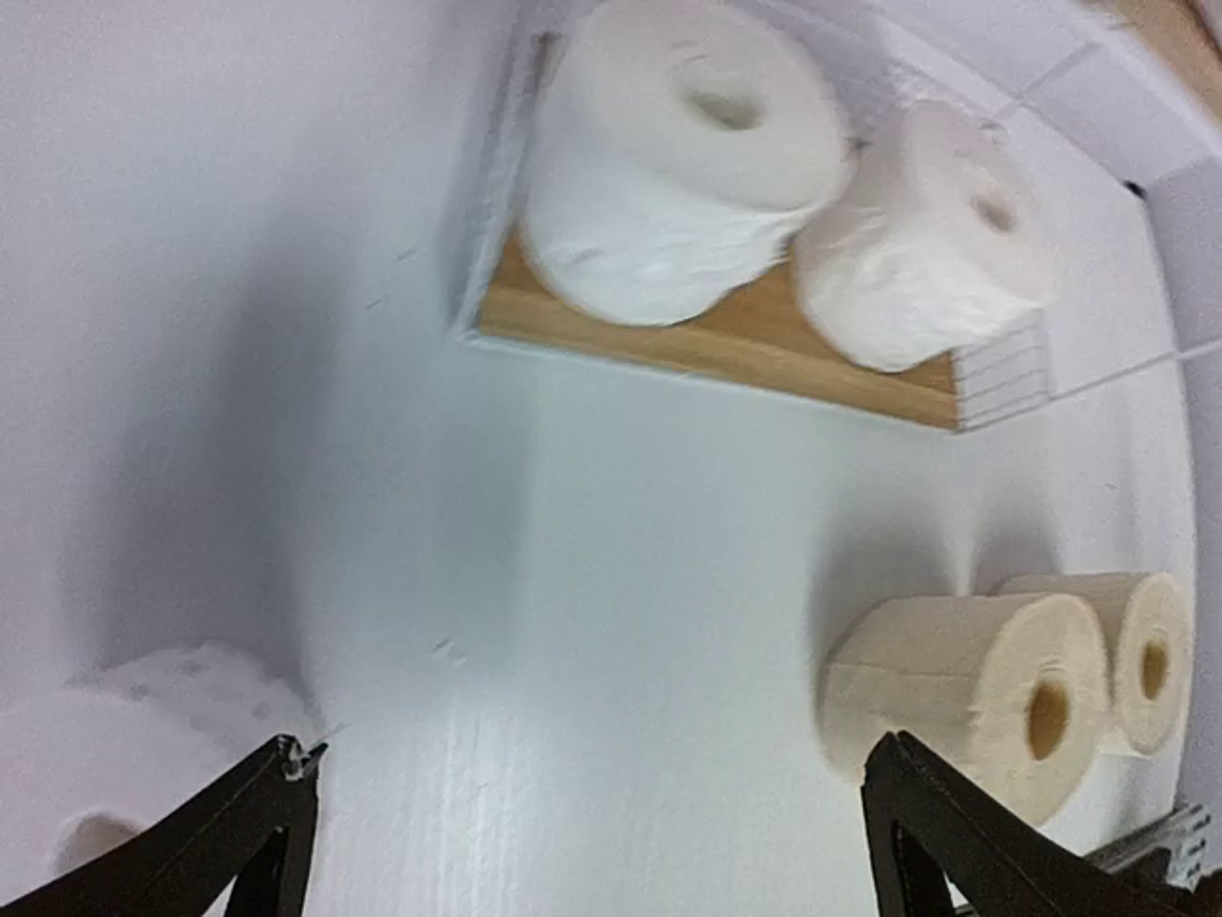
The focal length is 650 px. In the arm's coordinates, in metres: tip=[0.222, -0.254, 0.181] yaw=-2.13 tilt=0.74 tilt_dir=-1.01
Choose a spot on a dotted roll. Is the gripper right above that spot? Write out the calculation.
Dotted roll: at (134, 765)
Going straight down, the gripper lands at: (435, 661)
Error right in the image ≈ -0.092 m
Error up in the image ≈ -0.019 m
Image right, in the arm's axes = (cos(yaw), sin(yaw)) = (cos(-2.13), sin(-2.13)) = (-0.531, -0.848)
Image up, in the arm's axes = (-sin(yaw), cos(yaw)) = (0.848, -0.531)
Move = error right * image right + error up * image up = -0.092 * (-0.531, -0.848) + (-0.019) * (0.848, -0.531) = (0.033, 0.088) m
Goal = tip + move = (0.222, -0.254) + (0.033, 0.088) = (0.255, -0.166) m
Distance to move = sqrt(0.033^2 + 0.088^2) = 0.094 m
Lined up (within 0.02 m)? 0.094 >= 0.02, so no
